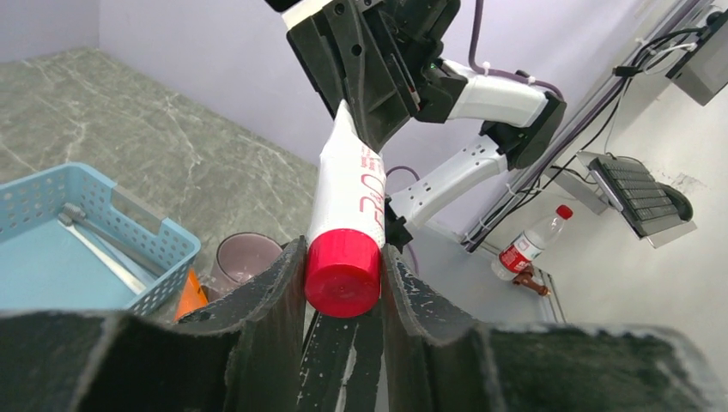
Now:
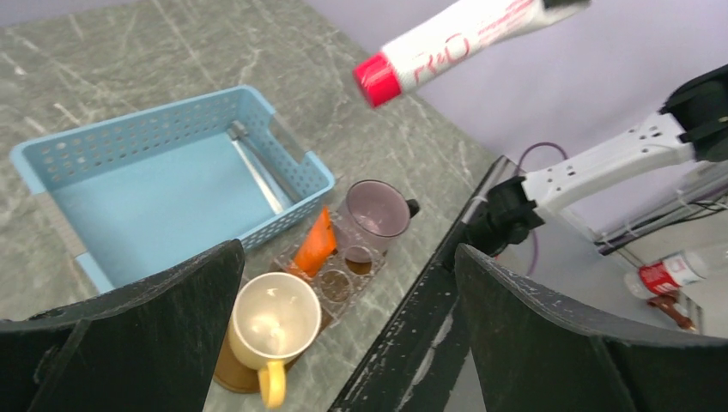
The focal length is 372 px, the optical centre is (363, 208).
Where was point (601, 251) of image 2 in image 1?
[468, 249]
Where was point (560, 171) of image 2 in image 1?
[418, 188]
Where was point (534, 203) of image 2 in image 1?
[403, 219]
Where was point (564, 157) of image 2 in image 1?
[417, 177]
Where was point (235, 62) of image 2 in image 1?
[56, 139]
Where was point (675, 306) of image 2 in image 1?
[533, 279]
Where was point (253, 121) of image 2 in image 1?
[90, 200]
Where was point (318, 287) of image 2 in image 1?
hidden
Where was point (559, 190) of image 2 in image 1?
[421, 204]
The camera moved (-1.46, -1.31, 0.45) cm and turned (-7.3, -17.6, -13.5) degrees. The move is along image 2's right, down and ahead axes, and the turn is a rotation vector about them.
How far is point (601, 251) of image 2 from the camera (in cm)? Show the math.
Same point in image 1: (468, 249)
Lens distortion: small
With the camera's turn undone = (468, 249) rotated by (7.3, 17.6, 13.5) degrees = (595, 245)
Disparity in x = 595 − 601 = -6 px, too small to triangulate
Depth by eye ≈ 81.8 cm
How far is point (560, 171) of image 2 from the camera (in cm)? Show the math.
Same point in image 1: (418, 188)
Lens distortion: small
With the camera's turn undone = (418, 188) rotated by (7.3, 17.6, 13.5) degrees = (555, 165)
Disparity in y = 165 − 171 = -6 px, too small to triangulate
Depth by eye ≈ 53.0 cm
